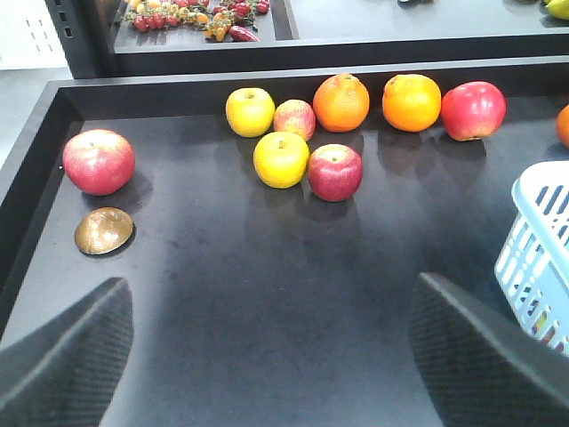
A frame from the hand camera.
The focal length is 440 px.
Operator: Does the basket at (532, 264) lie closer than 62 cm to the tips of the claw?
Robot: Yes
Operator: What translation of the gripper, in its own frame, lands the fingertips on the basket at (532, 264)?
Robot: Right 25.8 cm; down 15.5 cm; forward 27.6 cm
